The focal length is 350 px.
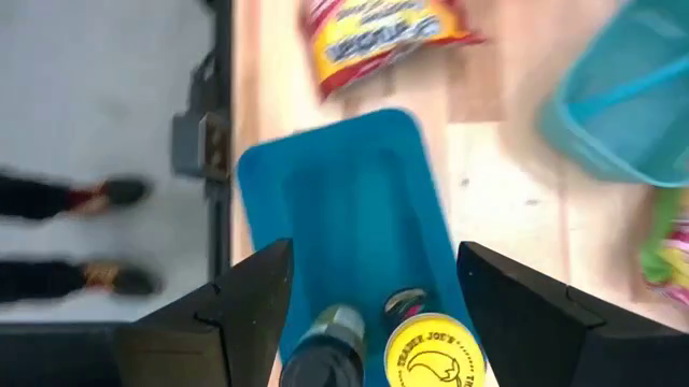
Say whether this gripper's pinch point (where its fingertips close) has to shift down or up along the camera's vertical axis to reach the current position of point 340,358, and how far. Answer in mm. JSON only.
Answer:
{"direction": "down", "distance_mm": 67}

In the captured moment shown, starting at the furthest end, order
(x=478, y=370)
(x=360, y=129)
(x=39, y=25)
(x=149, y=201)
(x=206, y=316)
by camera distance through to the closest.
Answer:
1. (x=39, y=25)
2. (x=149, y=201)
3. (x=360, y=129)
4. (x=478, y=370)
5. (x=206, y=316)

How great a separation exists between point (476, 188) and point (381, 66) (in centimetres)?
12.5

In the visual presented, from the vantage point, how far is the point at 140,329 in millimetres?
38

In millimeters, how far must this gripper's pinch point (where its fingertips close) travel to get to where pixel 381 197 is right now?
184

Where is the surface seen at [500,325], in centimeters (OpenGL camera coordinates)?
(3.6, -3.0, -8.0)

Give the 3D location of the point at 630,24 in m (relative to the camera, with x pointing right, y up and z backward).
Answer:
(0.231, 0.138, -0.280)

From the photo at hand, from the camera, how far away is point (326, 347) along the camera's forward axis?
0.610ft

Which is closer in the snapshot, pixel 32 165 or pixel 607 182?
pixel 607 182

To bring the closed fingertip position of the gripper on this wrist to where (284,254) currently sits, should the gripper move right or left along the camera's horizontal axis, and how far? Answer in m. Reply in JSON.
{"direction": "left", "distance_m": 0.027}

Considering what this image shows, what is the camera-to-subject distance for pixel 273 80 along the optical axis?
308 mm

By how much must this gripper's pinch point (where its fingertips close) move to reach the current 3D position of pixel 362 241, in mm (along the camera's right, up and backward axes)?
(4, -20, -181)

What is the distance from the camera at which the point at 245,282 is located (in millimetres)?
74

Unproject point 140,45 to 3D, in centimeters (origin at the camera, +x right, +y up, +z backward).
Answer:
(-71.7, 52.5, -121.2)

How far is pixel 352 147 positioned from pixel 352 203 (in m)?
0.05

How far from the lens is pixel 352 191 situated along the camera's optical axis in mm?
294

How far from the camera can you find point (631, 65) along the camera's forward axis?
0.28 m

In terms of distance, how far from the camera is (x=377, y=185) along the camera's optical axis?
29.3 cm

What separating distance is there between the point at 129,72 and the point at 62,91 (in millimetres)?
259

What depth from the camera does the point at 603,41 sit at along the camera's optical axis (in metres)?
0.28

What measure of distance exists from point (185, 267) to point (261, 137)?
0.97m

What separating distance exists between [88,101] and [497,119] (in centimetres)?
140.8

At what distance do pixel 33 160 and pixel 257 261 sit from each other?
1.57 meters

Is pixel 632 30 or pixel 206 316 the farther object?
pixel 632 30

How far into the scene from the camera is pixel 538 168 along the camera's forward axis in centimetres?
28.2

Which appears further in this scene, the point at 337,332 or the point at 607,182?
the point at 607,182

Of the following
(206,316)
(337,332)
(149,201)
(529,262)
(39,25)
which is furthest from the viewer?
(39,25)
